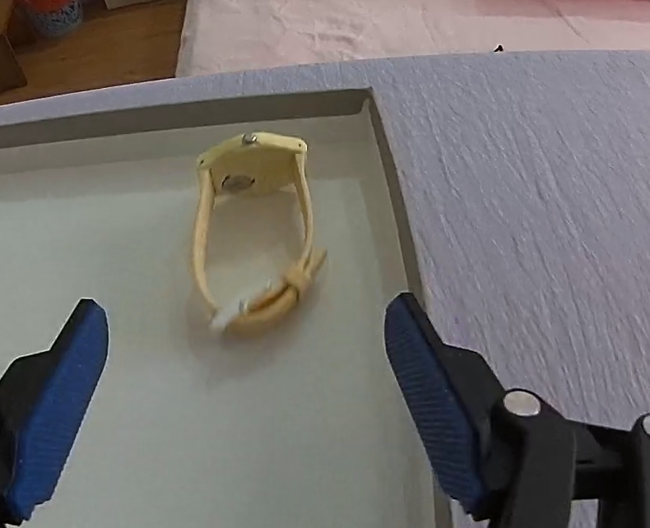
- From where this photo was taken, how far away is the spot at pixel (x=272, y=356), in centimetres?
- About 19.2 centimetres.
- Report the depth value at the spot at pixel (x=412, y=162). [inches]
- About 9.6 inches.
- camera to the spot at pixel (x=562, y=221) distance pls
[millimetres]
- About 222 millimetres.
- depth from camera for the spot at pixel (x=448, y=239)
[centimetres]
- About 22.0 centimetres.
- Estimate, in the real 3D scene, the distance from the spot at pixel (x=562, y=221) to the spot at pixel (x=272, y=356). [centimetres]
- About 14.5 centimetres.
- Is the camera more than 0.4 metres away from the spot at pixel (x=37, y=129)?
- No.
